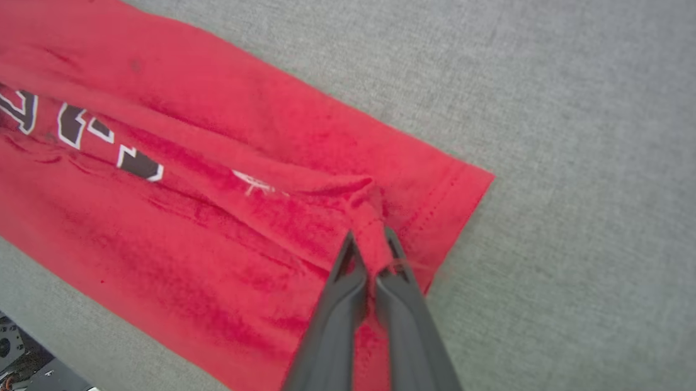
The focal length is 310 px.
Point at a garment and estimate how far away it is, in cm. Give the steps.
Position in the image: (218, 203)
Endpoints: (116, 313), (246, 53)
Size in pixels = sqrt((246 - 116)**2 + (313 - 53)**2) = 291 px
True size ~ 15.0 cm
Distance = focal length * true size / size in pixels = 310 * 15.0 / 291 = 16.0 cm
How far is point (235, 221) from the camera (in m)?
0.15
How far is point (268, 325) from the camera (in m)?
0.14
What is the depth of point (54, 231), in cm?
15.9
